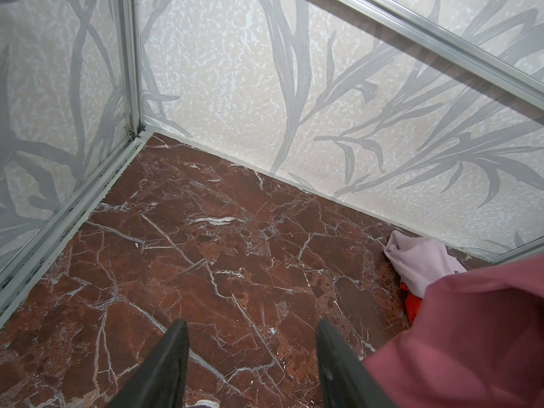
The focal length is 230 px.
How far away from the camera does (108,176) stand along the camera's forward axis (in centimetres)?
46.6

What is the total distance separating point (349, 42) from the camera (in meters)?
0.446

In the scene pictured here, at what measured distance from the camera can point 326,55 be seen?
0.463 metres

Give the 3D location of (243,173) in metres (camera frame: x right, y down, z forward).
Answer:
(-0.078, -0.074, 0.605)

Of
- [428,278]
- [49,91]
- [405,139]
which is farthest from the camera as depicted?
[405,139]

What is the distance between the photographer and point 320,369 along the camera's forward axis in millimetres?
90

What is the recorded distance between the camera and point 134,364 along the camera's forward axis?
11.96 inches

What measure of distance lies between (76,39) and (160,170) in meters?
0.247

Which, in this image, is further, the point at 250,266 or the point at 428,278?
the point at 428,278

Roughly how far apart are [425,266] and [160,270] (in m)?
0.556

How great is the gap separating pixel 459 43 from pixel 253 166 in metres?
0.465

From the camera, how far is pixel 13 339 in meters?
0.269

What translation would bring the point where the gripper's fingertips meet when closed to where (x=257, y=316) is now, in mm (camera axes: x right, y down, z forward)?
(-19, 136, 313)

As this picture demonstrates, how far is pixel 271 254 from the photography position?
0.492 meters

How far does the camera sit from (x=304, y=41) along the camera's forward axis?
1.474ft

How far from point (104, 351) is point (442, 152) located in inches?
30.27

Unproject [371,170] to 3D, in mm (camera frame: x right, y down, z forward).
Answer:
(265, -84, 643)

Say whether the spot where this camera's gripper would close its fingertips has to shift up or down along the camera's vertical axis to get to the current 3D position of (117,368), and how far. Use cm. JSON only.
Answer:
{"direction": "down", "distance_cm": 15.8}

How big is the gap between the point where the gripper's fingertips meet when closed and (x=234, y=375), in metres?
0.319

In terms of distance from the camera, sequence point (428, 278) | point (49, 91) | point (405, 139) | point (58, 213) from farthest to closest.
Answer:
point (405, 139), point (428, 278), point (58, 213), point (49, 91)

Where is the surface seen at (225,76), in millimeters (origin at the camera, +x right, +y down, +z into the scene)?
(-105, -267, 504)

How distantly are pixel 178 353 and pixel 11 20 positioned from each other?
1.371 feet

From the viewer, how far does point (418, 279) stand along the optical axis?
522 mm

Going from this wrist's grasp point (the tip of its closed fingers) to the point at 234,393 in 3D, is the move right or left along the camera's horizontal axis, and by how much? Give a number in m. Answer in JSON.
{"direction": "left", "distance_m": 0.047}

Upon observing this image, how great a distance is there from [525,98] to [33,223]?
0.921 m

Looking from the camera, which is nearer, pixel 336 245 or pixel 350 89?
pixel 350 89

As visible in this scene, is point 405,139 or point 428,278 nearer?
point 428,278
